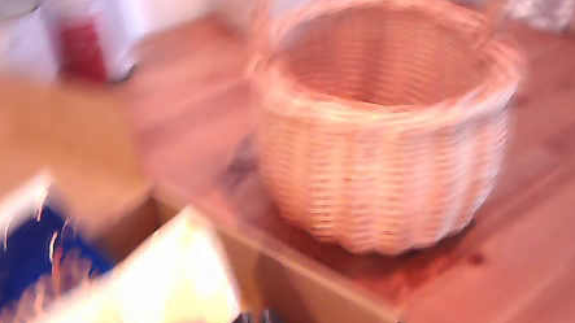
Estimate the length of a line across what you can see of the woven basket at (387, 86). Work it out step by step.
Real size: about 18.1 cm
Edge pixels: (251, 69), (522, 69)
Apparent size = 522 - 251 = 271 px
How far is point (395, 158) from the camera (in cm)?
36.4
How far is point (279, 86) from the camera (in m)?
0.400
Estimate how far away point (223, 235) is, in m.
0.385
